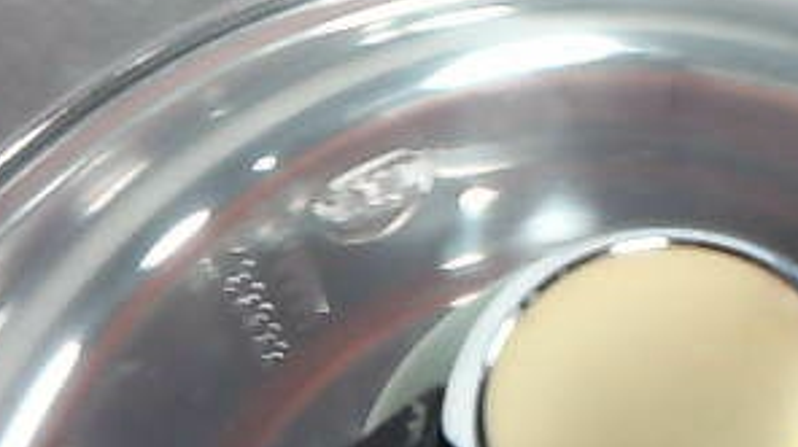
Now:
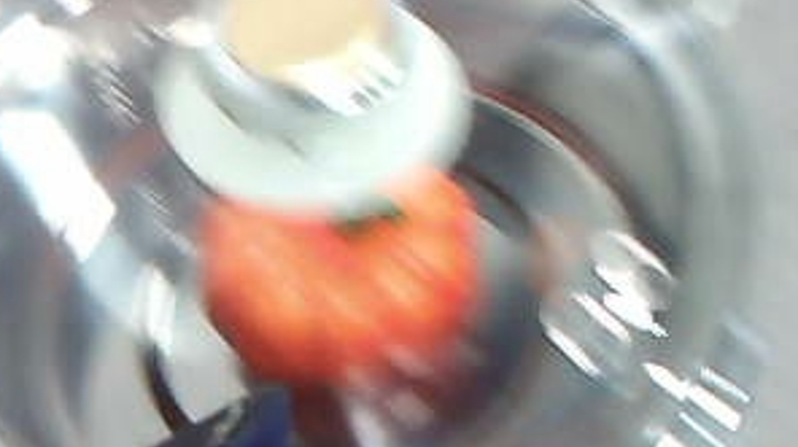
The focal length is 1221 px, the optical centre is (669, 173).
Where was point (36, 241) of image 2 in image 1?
out of view
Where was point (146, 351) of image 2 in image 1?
out of view
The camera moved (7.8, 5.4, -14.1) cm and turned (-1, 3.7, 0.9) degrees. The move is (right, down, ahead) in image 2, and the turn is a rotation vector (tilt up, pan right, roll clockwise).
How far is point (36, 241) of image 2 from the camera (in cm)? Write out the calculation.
In image 1: out of view, so can't triangulate
Depth by eye: about 35.0 cm
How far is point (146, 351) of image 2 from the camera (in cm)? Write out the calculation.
In image 1: out of view, so can't triangulate
Depth by eye: about 38.2 cm
